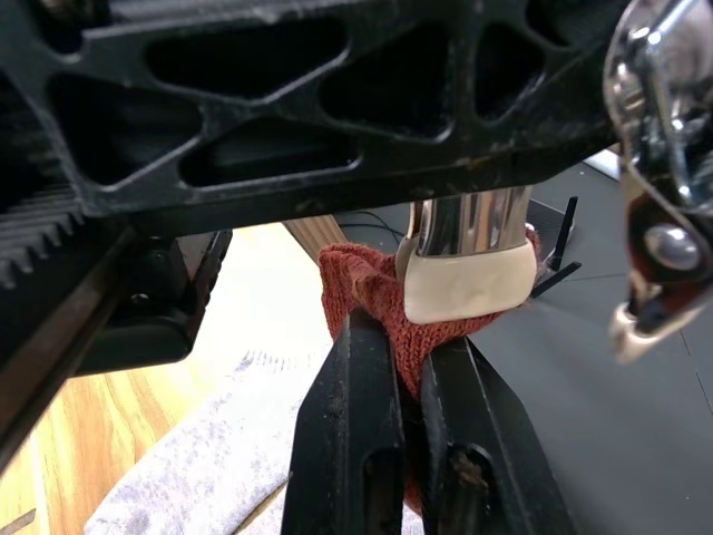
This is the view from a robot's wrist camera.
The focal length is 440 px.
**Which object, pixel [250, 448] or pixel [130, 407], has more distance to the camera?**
Pixel [130, 407].

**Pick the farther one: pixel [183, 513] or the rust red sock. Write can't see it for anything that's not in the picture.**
Pixel [183, 513].

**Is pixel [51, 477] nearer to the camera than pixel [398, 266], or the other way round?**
Pixel [398, 266].

